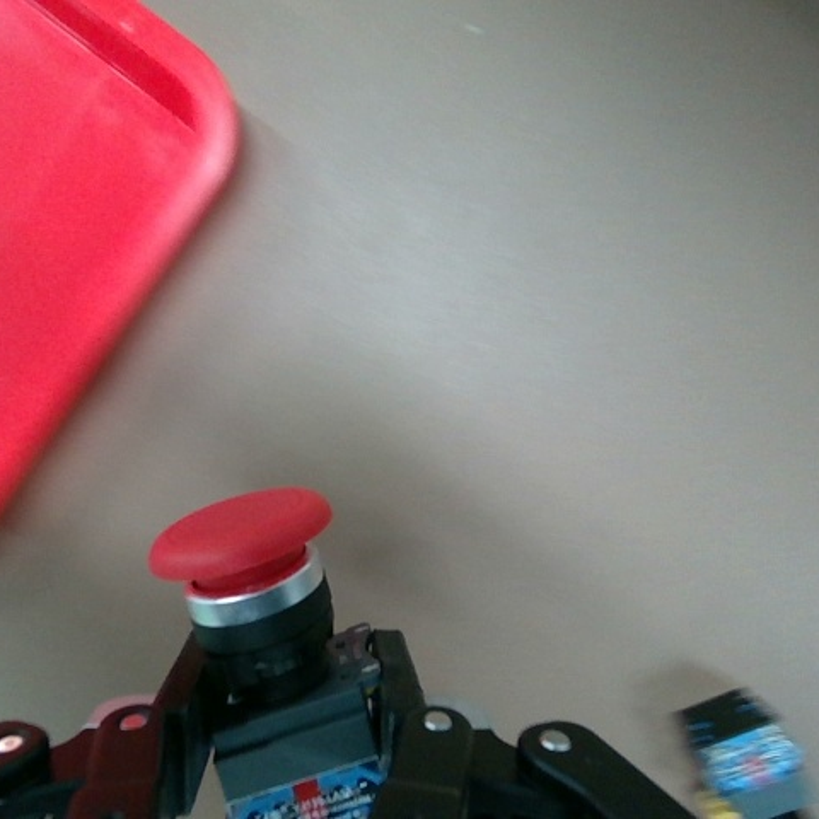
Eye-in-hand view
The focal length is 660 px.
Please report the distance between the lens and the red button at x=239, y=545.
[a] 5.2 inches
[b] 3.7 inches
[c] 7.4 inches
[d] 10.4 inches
[a]
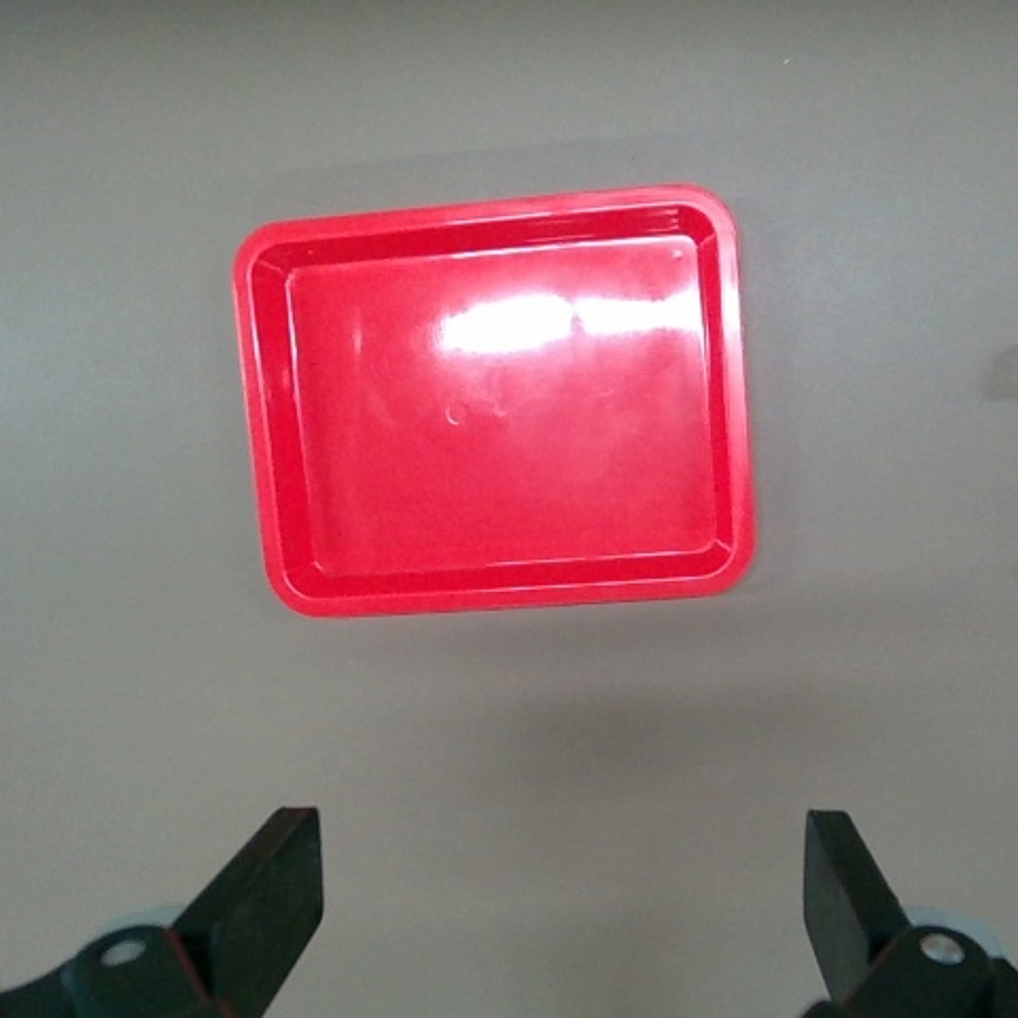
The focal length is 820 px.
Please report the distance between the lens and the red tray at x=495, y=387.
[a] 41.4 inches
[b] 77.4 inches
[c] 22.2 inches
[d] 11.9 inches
[c]
